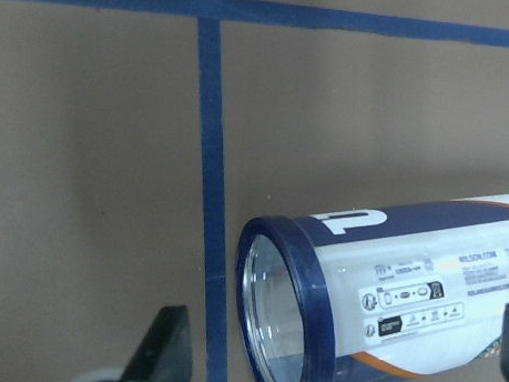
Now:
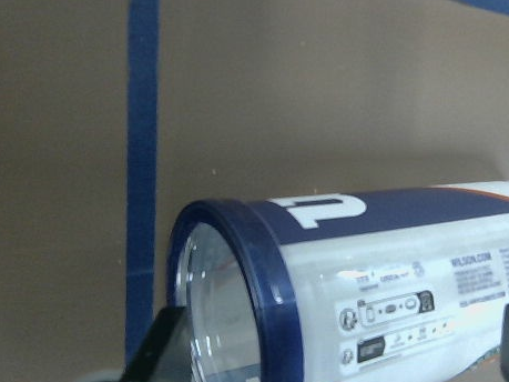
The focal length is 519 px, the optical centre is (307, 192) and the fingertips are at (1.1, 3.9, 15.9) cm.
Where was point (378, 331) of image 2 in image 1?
[395, 311]
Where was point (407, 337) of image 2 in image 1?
[421, 317]
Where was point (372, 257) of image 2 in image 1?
[389, 254]
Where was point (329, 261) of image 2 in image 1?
[353, 258]
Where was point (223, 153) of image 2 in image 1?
[275, 182]
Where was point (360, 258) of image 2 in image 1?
[379, 255]
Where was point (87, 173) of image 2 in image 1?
[173, 202]
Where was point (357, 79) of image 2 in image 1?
[384, 115]
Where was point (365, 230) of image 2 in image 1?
[384, 235]
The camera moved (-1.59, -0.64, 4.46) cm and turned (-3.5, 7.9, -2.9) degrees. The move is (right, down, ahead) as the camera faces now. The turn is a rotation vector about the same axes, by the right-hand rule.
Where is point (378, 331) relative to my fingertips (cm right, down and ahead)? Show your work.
In image 1: (395, 311)
Lens distortion: small
With the camera's turn undone = (395, 311) rotated by (3.5, -7.9, 2.9) degrees = (317, 279)
Parallax in x = 317 - 378 = -61 px
Pixels from centre = 317 - 307 = 10 px
Depth = (focal length * move right - pixels from centre * move ahead) / parallax = (519 * (-1.59) - 10 * 4.46) / (-61) = (-825.21 - 44.6) / (-61) = -869.81 / (-61) = 14.3 cm
Right of the camera = (x - centre x) * depth / focal length = (378 - 307) * 14.3 / 519 = 2.0 cm
Down from the camera = (y - centre y) * depth / focal length = (331 - 192) * 14.3 / 519 = 3.8 cm
Offset = (right, down, depth) - fingertips = (2.0, 3.8, 14.3) - (1.1, 3.9, 15.9) = (0.9, -0.1, -1.6) cm
Would the fingertips close on that exact spot? yes
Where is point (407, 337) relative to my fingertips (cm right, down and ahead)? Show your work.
In image 1: (421, 317)
Lens distortion: small
With the camera's turn undone = (421, 317) rotated by (3.5, -7.9, 2.9) degrees = (341, 285)
Parallax in x = 341 - 407 = -66 px
Pixels from centre = 341 - 307 = 34 px
Depth = (focal length * move right - pixels from centre * move ahead) / parallax = (519 * (-1.59) - 34 * 4.46) / (-66) = (-825.21 - 151.64) / (-66) = -976.85 / (-66) = 14.8 cm
Right of the camera = (x - centre x) * depth / focal length = (407 - 307) * 14.8 / 519 = 2.9 cm
Down from the camera = (y - centre y) * depth / focal length = (337 - 192) * 14.8 / 519 = 4.1 cm
Offset = (right, down, depth) - fingertips = (2.9, 4.1, 14.8) - (1.1, 3.9, 15.9) = (1.8, 0.2, -1.1) cm
Would the fingertips close on that exact spot? yes
